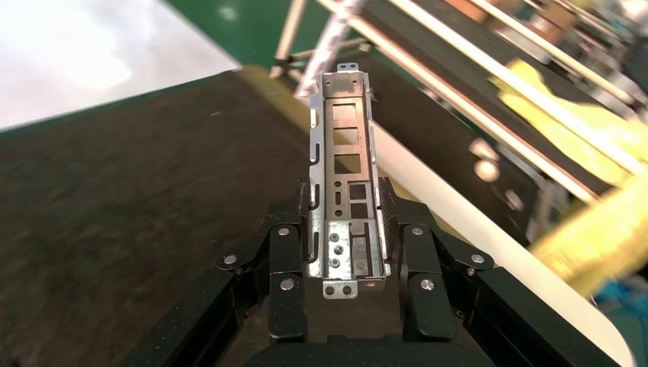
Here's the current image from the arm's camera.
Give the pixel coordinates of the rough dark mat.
114,192

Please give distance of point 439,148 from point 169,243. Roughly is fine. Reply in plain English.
The distance is about 1227 mm.

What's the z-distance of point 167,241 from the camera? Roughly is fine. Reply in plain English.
268 mm or so.

